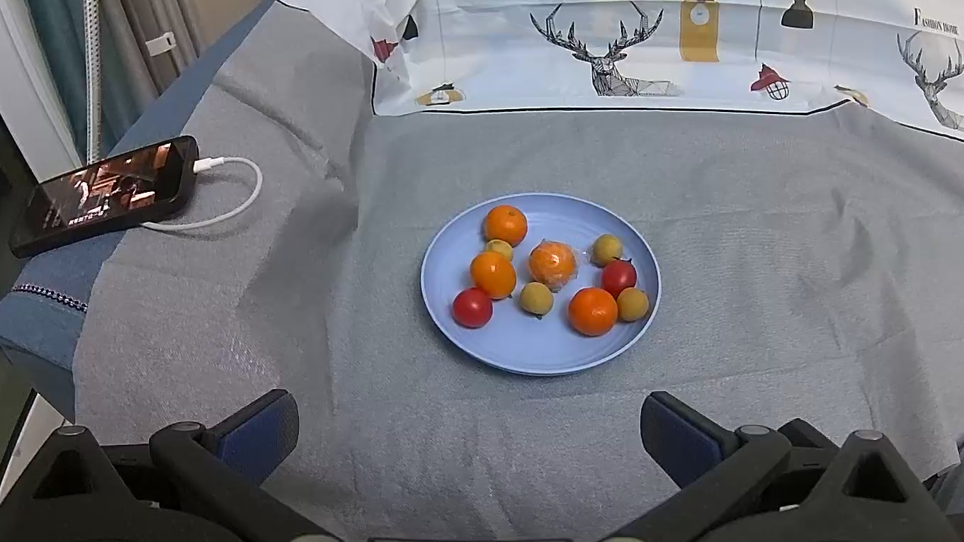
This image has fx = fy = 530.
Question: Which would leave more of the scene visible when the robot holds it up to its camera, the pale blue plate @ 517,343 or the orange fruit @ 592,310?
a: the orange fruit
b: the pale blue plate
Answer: a

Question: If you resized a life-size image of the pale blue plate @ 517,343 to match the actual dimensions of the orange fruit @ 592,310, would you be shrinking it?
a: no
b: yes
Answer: b

